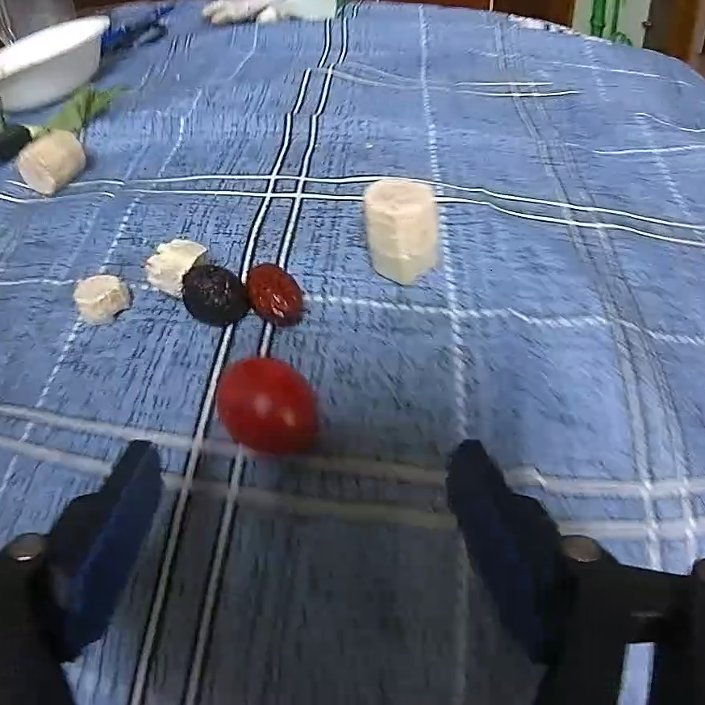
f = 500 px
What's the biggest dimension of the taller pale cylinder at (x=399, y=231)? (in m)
0.040 m.

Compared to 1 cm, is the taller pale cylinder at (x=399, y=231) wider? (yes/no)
Yes.

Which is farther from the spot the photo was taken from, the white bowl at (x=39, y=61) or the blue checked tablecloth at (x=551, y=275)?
The white bowl.

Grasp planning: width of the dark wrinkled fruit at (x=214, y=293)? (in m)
0.026 m.

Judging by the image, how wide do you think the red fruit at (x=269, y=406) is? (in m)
0.028 m.

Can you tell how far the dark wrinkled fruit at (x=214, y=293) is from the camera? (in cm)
17.0 cm.

